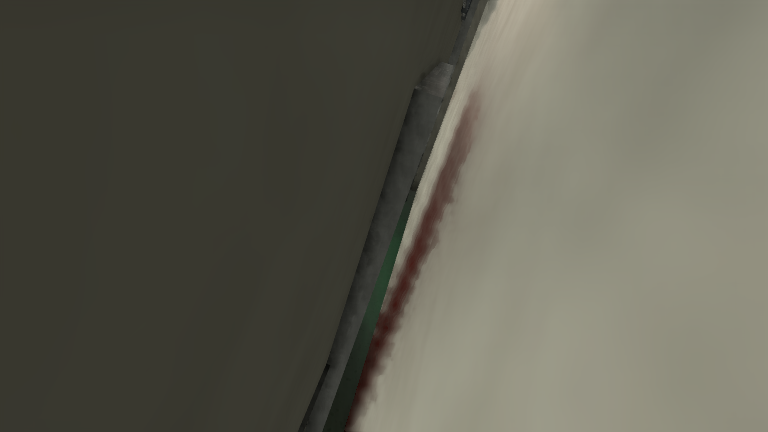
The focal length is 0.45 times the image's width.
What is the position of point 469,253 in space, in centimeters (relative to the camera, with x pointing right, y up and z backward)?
(16.6, -7.3, -69.1)

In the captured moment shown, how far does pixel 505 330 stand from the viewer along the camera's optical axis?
39.3 centimetres

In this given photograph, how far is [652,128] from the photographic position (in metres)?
0.26

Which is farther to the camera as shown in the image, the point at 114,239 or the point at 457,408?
the point at 457,408

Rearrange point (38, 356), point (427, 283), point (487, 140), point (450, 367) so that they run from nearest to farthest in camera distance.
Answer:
point (38, 356) < point (450, 367) < point (487, 140) < point (427, 283)

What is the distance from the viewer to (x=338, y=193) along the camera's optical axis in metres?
0.48

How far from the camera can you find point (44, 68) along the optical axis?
8.1 cm

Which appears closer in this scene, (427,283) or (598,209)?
(598,209)

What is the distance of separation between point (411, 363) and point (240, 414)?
57.5 cm

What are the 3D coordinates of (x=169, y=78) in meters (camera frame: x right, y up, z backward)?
(-0.071, 0.046, -0.118)

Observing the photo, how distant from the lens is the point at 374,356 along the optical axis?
2.24 metres

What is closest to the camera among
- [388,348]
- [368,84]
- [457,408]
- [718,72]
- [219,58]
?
[219,58]

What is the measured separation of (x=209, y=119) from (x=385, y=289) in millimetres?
4083

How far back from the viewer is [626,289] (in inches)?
8.98

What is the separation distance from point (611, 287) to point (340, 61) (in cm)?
26.2

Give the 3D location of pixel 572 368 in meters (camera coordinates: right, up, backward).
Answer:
(0.134, -0.109, -0.254)

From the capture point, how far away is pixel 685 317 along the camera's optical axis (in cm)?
17.9

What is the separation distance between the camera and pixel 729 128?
0.19m

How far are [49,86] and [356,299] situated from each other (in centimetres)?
143.5

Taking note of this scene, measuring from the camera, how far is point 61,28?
0.268 feet

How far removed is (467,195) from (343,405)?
2.47 m

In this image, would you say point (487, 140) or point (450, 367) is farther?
point (487, 140)

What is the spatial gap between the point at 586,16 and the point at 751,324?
0.50m
